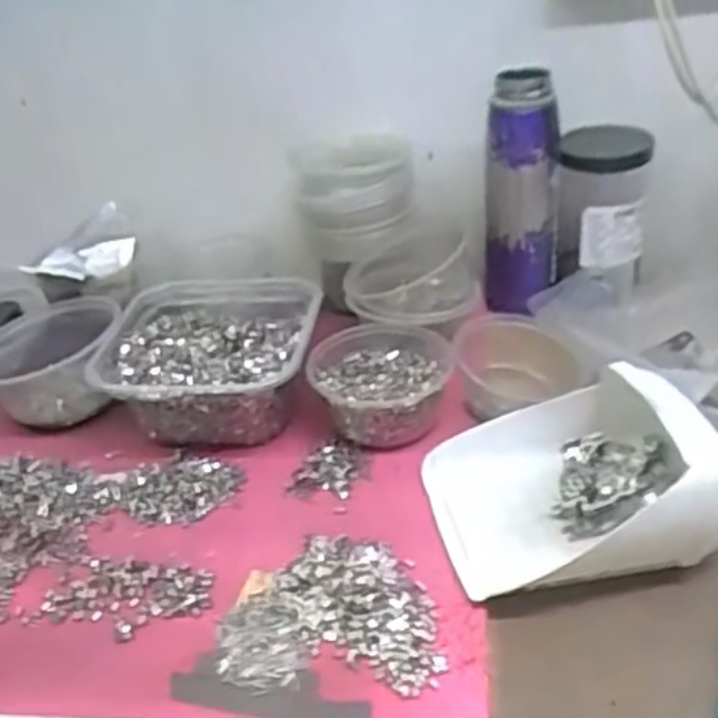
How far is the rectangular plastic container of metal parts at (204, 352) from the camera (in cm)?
72.3
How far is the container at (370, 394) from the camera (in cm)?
68.6
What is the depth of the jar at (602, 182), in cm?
79.2
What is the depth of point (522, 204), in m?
0.76
